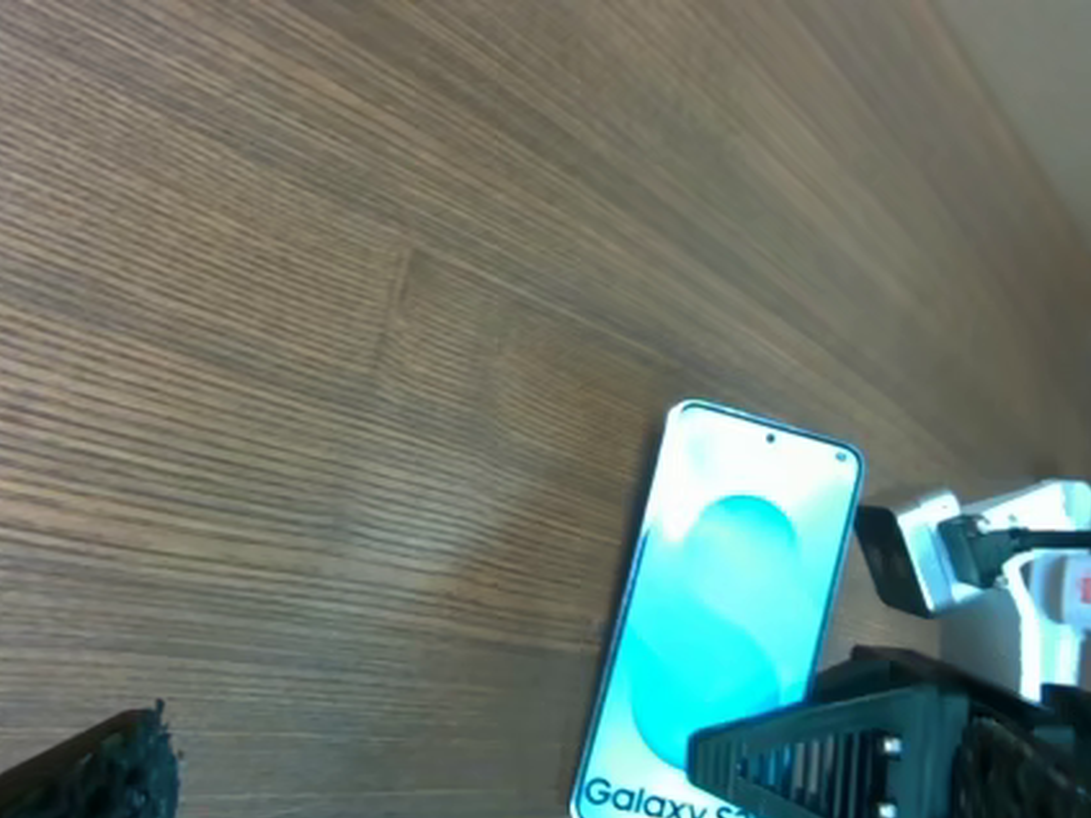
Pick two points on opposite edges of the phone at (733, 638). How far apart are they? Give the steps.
Actual size ~ 6.7 cm
Opposite edges: (620, 610), (813, 658)
Size in the image = sqrt((813 - 620)**2 + (658 - 610)**2) = 199 px
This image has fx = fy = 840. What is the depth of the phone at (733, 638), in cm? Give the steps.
Distance = focal length * actual size / size in the image = 840 * 6.7 / 199 = 28.3 cm
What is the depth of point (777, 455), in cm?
28.5
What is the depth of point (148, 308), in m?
0.188
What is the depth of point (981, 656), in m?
0.531
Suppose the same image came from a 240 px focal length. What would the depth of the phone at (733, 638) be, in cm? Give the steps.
Distance = focal length * actual size / size in the image = 240 * 6.7 / 199 = 8.1 cm
